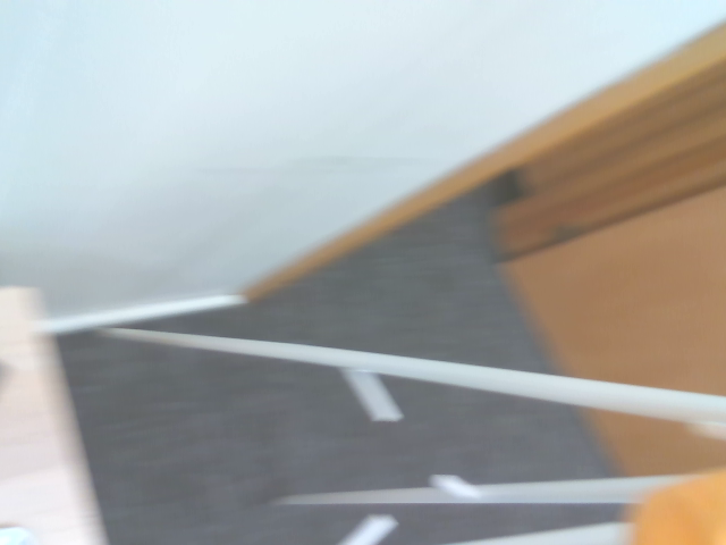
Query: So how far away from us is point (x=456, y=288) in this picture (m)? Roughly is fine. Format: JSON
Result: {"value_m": 2.1}
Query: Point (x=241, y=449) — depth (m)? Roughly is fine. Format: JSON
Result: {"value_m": 1.6}
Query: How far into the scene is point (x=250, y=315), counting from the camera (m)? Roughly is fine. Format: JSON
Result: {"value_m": 1.6}
